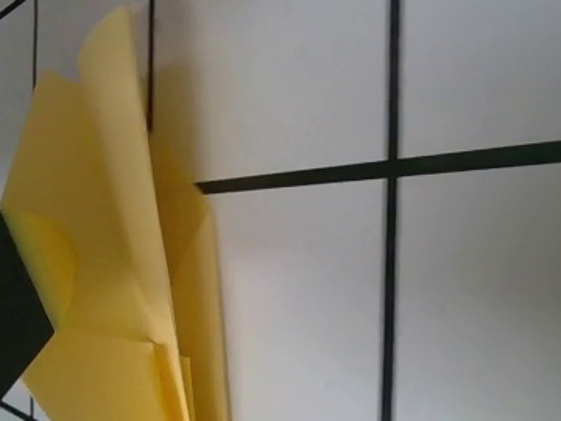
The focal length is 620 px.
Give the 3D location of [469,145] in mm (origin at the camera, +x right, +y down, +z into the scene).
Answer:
(38, -13, 126)

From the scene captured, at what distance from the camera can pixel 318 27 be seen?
15.8 centimetres

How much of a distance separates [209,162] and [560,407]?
0.12m

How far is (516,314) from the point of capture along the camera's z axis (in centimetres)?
11.6

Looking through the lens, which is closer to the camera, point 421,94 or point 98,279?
point 421,94

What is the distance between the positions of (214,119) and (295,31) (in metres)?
0.04

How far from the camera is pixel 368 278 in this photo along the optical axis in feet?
0.47

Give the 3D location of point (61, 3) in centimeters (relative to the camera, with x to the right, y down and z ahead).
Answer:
(-9.4, -8.8, 26.8)

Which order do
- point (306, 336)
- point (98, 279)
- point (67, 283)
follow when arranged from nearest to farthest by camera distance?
point (306, 336) → point (67, 283) → point (98, 279)

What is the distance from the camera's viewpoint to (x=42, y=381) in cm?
21.2

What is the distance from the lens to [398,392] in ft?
0.44

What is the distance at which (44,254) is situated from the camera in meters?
0.17

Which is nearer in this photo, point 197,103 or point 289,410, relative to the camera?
point 289,410

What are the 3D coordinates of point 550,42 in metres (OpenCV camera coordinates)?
(0.049, -0.030, 0.116)

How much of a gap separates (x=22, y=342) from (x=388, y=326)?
9.3 cm

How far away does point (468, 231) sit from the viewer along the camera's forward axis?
125 mm

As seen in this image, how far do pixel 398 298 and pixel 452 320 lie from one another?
1.4cm

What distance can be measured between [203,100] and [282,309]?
2.78 inches

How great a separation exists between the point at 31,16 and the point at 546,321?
0.27 metres

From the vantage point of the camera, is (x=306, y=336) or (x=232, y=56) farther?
(x=232, y=56)

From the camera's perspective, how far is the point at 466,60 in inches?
5.04

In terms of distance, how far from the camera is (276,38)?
169 millimetres

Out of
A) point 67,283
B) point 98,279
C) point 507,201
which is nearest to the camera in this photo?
point 507,201
